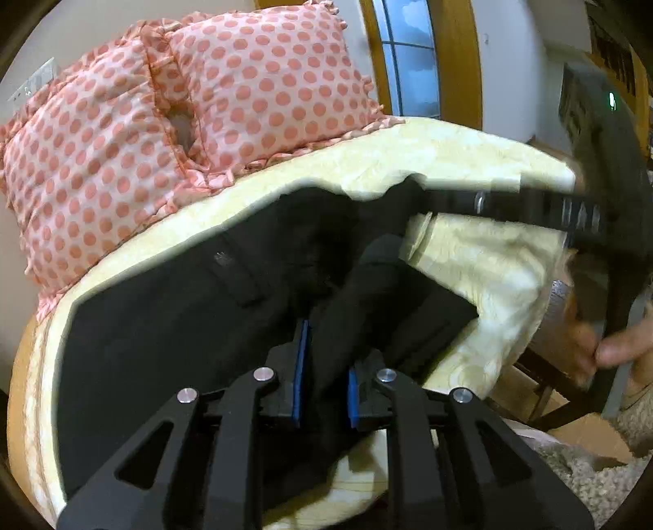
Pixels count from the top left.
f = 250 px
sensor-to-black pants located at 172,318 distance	15.1 cm.
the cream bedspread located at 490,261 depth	17.3 cm.
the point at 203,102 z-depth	36.4 cm.
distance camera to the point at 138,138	31.5 cm.
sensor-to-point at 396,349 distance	12.1 cm.
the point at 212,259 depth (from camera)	18.4 cm.
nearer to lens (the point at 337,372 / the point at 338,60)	The point at 337,372.
